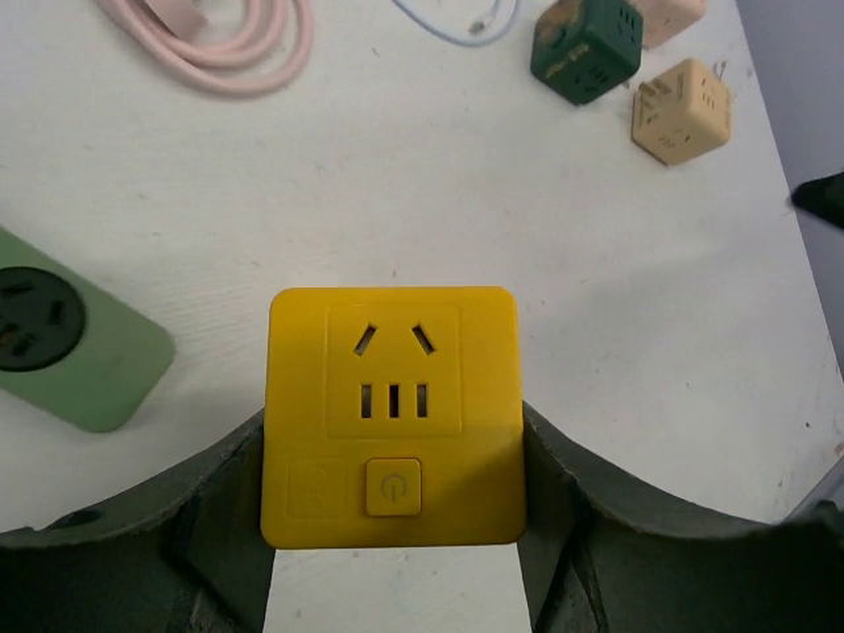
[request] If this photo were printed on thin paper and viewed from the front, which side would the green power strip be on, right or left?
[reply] Left.
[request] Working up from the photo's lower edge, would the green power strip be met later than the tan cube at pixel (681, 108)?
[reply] No.
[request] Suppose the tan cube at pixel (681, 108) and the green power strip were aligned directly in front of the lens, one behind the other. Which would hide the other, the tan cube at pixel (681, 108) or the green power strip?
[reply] The green power strip.
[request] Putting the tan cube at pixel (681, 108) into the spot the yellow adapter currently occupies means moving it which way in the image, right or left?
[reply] Left.
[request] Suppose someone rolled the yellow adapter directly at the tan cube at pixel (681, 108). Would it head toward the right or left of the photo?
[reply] Right.
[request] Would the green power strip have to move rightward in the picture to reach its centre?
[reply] Yes.
